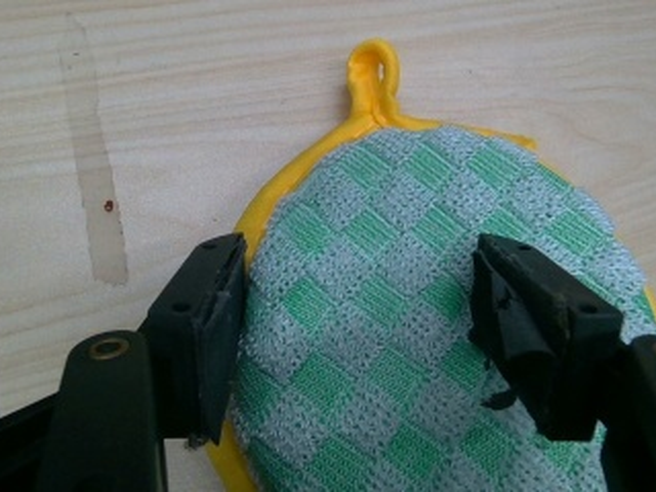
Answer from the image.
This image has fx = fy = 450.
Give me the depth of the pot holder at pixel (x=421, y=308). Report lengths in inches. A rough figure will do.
The depth is 4 in.

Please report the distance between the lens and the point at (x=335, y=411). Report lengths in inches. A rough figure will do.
About 4 in.

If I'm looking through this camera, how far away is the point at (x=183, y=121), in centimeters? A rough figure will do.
14 cm, roughly.

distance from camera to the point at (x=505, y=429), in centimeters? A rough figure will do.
I'd estimate 9 cm.

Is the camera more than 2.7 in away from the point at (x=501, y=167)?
Yep

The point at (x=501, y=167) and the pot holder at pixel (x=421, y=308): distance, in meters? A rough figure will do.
Roughly 0.04 m in a straight line.

